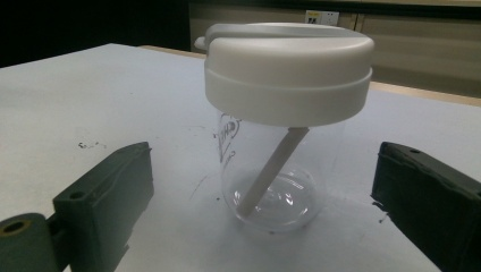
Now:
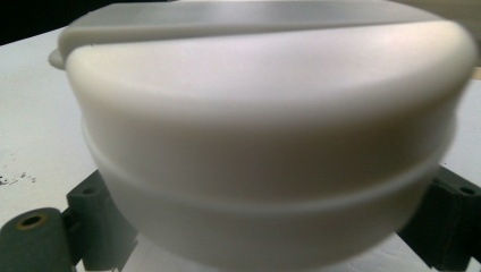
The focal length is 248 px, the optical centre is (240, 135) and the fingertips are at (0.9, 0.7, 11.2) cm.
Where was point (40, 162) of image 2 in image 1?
[108, 135]
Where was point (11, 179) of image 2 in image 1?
[88, 145]
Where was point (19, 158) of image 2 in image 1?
[91, 132]
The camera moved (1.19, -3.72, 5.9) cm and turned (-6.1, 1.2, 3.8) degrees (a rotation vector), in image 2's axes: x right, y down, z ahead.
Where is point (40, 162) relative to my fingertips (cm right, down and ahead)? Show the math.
Same point in image 1: (108, 135)
Lens distortion: small
Without the rotation = (108, 135) rotated by (6.1, -1.2, -3.8) degrees = (100, 117)
Parallax in x = 100 − 40 = 60 px
Pixels from centre = 100 − 240 = -140 px
Depth = (focal length × move right − pixels from centre × move ahead) ÷ parallax = (248 × 1.19 − (-140) × 5.9) ÷ 60 = (295.12 − (-826)) ÷ 60 = 1121.12 ÷ 60 = 18.7 cm
Right of the camera ≈ -15.3 cm
Down from the camera ≈ 2.1 cm
From the fingertips = (right, down, depth) − fingertips = (-15.3, 2.1, 18.7) − (0.9, 0.7, 11.2) = (-16.2, 1.4, 7.5) cm
Between the fingers? no
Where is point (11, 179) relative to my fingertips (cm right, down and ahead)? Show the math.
Same point in image 1: (88, 145)
Lens distortion: small
Without the rotation = (88, 145) rotated by (6.1, -1.2, -3.8) degrees = (81, 129)
Parallax in x = 81 − 11 = 70 px
Pixels from centre = 81 − 240 = -159 px
Depth = (focal length × move right − pixels from centre × move ahead) ÷ parallax = (248 × 1.19 − (-159) × 5.9) ÷ 70 = (295.12 − (-938.1)) ÷ 70 = 1233.22 ÷ 70 = 17.6 cm
Right of the camera ≈ -16.4 cm
Down from the camera ≈ 3.2 cm
From the fingertips = (right, down, depth) − fingertips = (-16.4, 3.2, 17.6) − (0.9, 0.7, 11.2) = (-17.3, 2.5, 6.4) cm
Between the fingers? no
